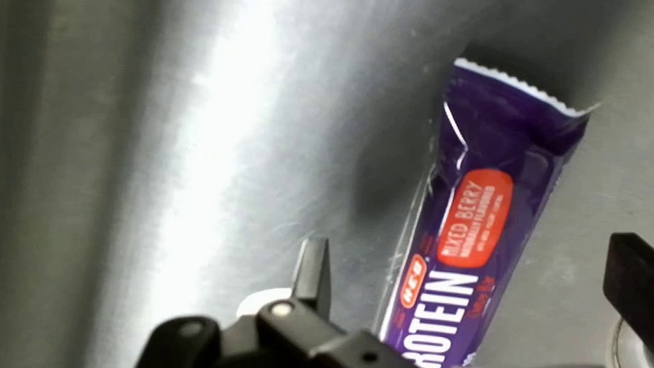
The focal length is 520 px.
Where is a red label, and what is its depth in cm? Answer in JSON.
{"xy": [480, 205], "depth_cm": 15.6}
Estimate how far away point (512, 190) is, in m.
0.155
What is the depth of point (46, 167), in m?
0.145
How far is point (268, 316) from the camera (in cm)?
11.4
